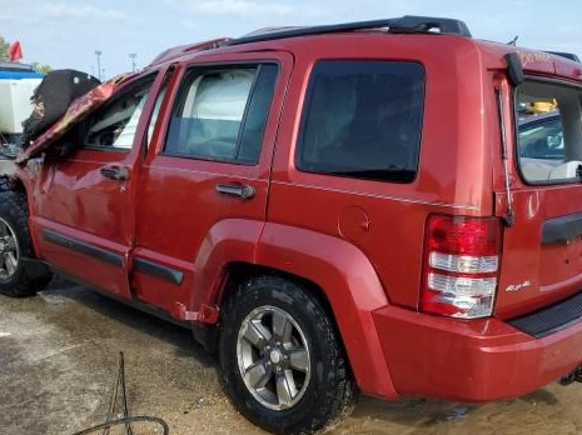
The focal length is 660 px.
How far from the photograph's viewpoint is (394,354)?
252cm

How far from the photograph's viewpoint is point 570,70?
298 cm

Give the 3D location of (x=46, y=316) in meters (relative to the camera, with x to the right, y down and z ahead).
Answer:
(-1.72, 0.70, 4.72)

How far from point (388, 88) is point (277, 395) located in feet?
4.96

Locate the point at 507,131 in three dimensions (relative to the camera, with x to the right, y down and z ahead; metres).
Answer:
(0.82, -0.32, 2.44)

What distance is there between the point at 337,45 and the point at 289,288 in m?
1.07

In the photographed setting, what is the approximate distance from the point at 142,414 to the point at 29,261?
1.91 m

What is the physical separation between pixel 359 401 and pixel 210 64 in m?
1.93

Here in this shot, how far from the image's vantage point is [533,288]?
2.62 metres

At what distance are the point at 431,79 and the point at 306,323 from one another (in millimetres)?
1128

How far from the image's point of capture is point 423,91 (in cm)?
249

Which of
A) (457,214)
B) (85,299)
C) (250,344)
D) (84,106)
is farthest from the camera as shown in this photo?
(85,299)

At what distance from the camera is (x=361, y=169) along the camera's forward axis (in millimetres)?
2635

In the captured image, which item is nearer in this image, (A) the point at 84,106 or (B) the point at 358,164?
(B) the point at 358,164

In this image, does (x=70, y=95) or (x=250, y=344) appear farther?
(x=70, y=95)

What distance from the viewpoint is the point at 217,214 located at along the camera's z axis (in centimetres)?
317

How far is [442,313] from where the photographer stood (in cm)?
241

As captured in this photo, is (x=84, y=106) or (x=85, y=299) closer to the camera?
(x=84, y=106)

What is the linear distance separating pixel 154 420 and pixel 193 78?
1.78 meters

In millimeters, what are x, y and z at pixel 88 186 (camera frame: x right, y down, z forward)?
(-1216, -183, 4023)

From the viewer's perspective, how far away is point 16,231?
4772 mm

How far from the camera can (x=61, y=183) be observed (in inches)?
168

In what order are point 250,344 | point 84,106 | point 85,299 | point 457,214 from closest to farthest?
1. point 457,214
2. point 250,344
3. point 84,106
4. point 85,299
